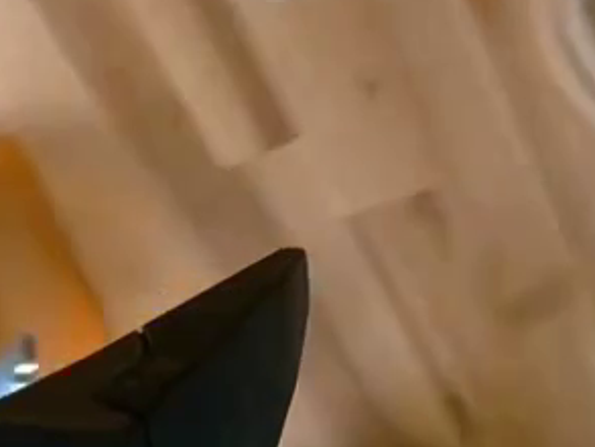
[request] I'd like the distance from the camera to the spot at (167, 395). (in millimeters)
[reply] That's 68 mm.
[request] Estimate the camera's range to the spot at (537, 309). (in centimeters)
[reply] Roughly 27.1 cm from the viewpoint.
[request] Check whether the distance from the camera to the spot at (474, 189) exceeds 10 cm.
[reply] yep
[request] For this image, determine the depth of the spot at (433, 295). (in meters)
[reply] Approximately 0.287 m.
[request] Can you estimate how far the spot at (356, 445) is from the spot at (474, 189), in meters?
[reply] Looks like 0.156 m.
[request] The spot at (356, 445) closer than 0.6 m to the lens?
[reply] yep
